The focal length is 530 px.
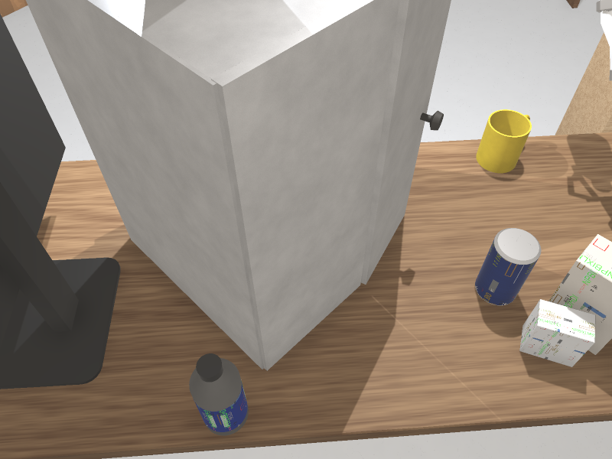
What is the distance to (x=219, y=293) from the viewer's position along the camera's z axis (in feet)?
2.306

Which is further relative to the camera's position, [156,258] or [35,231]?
[156,258]

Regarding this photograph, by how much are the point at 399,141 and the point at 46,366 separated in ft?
1.952

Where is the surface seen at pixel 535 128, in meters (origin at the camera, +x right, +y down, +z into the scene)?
(1.037, -0.454, 2.383)

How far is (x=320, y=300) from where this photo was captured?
770 millimetres

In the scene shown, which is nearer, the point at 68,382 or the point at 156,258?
the point at 68,382

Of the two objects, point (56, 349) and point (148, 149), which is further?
point (56, 349)

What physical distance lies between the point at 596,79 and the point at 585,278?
1492 millimetres

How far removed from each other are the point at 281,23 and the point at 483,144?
0.673m

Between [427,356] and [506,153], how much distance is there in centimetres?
42.8

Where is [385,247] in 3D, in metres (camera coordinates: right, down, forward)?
(0.134, 0.030, 0.893)

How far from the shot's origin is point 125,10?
0.448 metres

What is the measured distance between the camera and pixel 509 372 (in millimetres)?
768

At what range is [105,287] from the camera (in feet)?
2.796

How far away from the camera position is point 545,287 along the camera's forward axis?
0.858m

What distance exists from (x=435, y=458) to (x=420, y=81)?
1.220 m

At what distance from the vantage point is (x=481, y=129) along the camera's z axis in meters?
2.382

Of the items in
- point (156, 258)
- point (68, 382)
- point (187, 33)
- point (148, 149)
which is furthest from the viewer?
point (156, 258)

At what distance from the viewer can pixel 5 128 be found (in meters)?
0.694

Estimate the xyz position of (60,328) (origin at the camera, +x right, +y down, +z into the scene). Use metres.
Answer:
(-0.370, 0.149, 0.795)

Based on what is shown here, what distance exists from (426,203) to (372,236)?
255 millimetres

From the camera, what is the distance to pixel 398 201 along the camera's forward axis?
837 mm

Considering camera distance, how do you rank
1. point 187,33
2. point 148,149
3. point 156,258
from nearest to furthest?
point 187,33, point 148,149, point 156,258
